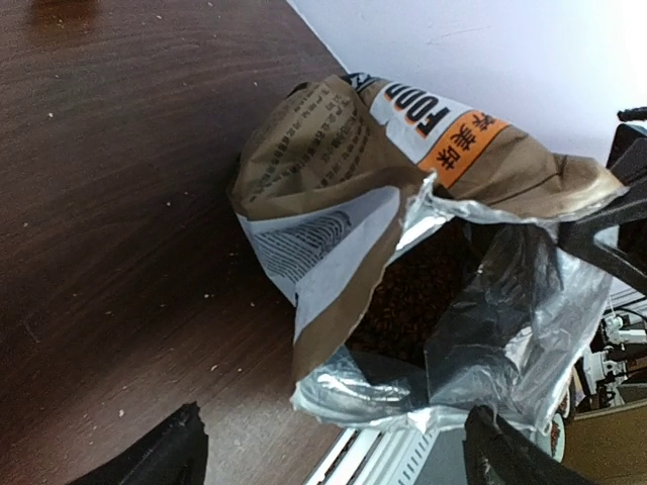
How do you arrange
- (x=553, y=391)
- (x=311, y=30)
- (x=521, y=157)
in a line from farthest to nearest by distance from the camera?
1. (x=311, y=30)
2. (x=553, y=391)
3. (x=521, y=157)

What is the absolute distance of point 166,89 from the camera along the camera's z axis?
31.7 cm

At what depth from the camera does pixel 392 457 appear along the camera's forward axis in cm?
33.2

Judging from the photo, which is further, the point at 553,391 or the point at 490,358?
the point at 490,358

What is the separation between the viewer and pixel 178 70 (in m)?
0.337

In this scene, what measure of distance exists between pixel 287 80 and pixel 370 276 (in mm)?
437

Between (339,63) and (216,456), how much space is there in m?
0.649

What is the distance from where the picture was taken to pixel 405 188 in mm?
121

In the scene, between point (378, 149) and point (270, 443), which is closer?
point (378, 149)

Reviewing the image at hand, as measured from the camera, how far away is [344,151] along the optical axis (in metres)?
0.187

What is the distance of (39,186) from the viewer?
0.670 feet

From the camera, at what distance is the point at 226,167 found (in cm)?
33.7

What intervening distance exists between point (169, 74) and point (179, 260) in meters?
0.228

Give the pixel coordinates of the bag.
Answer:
(404, 217)

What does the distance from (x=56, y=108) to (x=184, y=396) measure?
286 millimetres

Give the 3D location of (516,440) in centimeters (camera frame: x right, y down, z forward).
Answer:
(4.6, 4.7, 6.8)

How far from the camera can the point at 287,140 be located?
213mm

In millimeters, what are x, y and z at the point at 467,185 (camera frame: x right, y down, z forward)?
(51, -26, 120)
